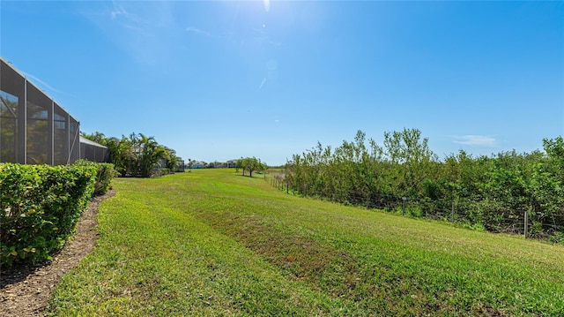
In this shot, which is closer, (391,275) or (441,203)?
(391,275)

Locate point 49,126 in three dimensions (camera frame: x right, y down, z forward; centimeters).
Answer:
(-691, -94, 734)

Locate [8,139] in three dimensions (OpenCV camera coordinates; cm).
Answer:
(-547, -37, 493)

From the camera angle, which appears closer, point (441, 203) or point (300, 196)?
point (441, 203)

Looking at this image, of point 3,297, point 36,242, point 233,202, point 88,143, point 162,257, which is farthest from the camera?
point 88,143

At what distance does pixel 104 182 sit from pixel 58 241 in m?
7.77

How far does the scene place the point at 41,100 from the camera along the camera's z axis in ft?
21.9

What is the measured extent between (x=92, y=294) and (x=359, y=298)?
150 inches

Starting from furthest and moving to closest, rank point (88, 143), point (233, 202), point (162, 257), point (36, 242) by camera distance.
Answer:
point (88, 143), point (233, 202), point (162, 257), point (36, 242)

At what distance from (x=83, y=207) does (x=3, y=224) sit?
272cm

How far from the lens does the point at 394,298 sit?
146 inches

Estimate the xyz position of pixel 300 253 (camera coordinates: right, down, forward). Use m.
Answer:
(0.41, 2.05, 5.32)

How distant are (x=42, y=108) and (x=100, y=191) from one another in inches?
198

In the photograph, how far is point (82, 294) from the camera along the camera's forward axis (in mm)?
3244

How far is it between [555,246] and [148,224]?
12.4m

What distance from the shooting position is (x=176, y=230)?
22.3ft

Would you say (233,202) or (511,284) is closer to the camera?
(511,284)

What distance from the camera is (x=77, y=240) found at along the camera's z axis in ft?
16.8

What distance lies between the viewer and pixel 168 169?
40.3 metres

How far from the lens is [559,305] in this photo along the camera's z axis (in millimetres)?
3283

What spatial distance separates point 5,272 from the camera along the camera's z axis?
340 centimetres

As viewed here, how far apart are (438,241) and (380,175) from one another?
11252 millimetres

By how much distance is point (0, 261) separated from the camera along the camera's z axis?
10.6 feet
